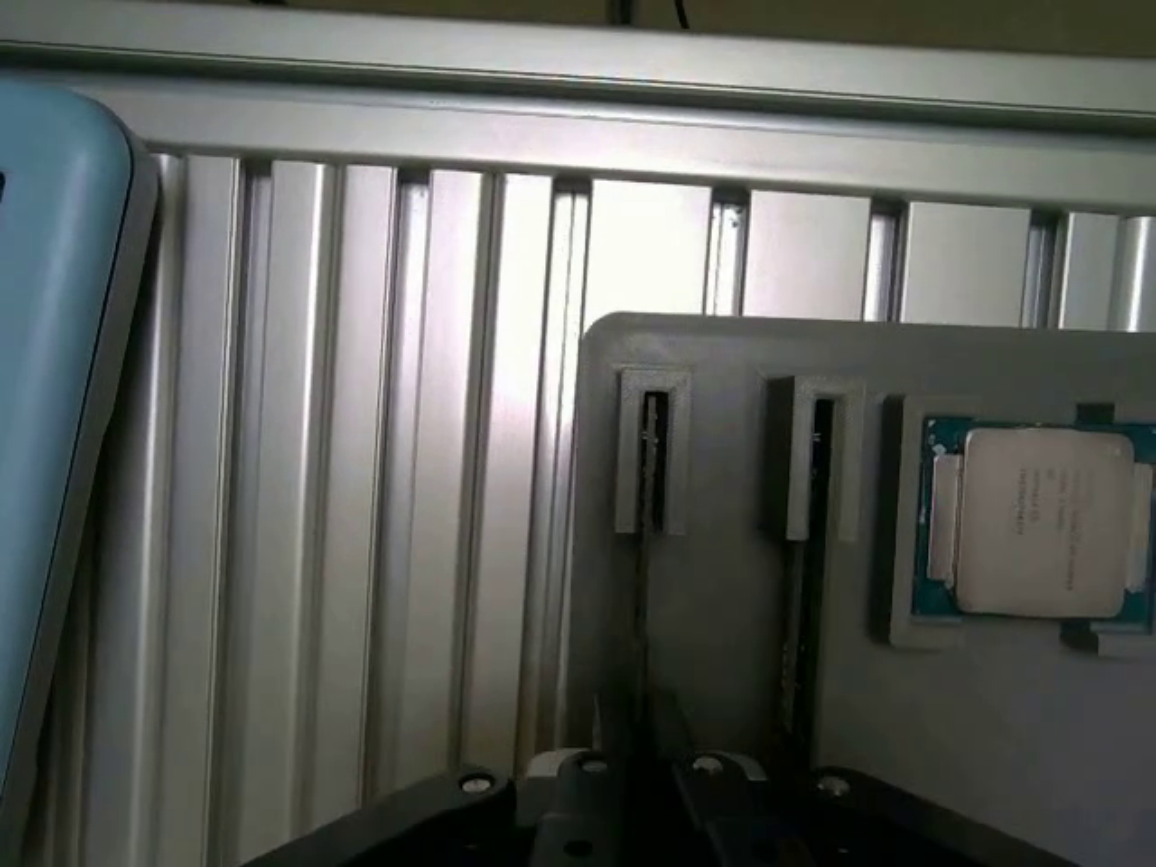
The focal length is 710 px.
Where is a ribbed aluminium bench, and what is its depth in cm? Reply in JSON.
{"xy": [362, 506], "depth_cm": 18.1}
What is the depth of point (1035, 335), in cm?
17.1
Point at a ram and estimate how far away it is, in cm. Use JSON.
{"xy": [643, 624], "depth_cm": 17.2}
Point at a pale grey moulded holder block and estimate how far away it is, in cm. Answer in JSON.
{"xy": [725, 616], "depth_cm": 17.4}
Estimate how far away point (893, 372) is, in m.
0.17
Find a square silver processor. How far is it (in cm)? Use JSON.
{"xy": [1037, 524], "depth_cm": 15.9}
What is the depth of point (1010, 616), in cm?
17.3
